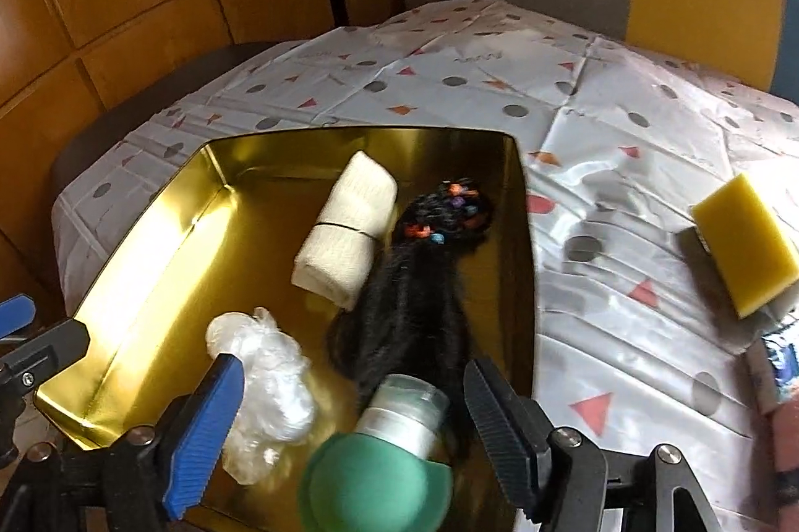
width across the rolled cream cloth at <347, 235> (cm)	4.1
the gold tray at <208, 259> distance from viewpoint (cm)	29.1
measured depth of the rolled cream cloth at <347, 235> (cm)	22.6
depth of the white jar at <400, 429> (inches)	5.9
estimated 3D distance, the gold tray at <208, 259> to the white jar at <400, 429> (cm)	20.9
